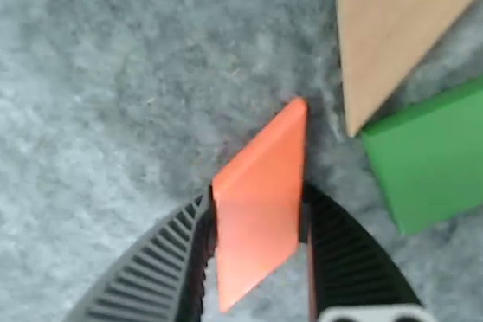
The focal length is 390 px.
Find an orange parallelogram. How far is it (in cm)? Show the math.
Location: (260, 195)
Opposite edges: (214, 201), (300, 207)
Span in pixels = √((300 − 214)² + (207 − 201)²) = 86 px
Physical span ≈ 2.4 cm
Depth = focal length × physical span ÷ span in pixels = 390 × 2.4 ÷ 86 = 10.9 cm
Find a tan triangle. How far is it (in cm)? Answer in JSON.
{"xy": [390, 26], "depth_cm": 9.0}
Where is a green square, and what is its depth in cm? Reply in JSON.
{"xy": [442, 151], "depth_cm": 10.4}
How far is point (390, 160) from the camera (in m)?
0.10
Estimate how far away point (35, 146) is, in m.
0.11
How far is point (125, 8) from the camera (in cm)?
9.2
